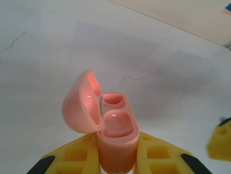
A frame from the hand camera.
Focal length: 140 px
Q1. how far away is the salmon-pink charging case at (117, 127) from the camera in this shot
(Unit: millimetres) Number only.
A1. 75

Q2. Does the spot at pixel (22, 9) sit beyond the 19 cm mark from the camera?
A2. yes

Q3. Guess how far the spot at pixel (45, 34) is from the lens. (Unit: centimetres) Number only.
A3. 27.8

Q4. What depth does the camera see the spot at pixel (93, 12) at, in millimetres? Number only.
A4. 383

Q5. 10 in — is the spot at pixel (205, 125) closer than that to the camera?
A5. no

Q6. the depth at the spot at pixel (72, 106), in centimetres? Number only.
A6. 6.3

